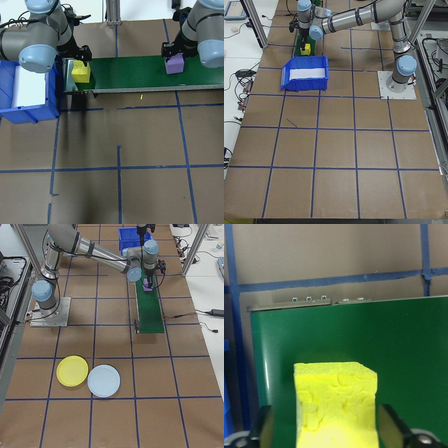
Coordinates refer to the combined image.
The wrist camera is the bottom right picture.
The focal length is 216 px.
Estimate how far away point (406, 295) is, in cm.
27.3
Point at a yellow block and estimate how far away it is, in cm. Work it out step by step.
Location: (336, 404)
Edge pixels: (296, 406), (375, 404)
Size in the image = sqrt((375 - 296)**2 + (406 - 404)**2) = 79 px
Actual size ~ 5.6 cm
Depth = focal length * actual size / size in the image = 216 * 5.6 / 79 = 15.3 cm
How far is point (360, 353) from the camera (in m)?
0.207
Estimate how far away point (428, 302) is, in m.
0.206
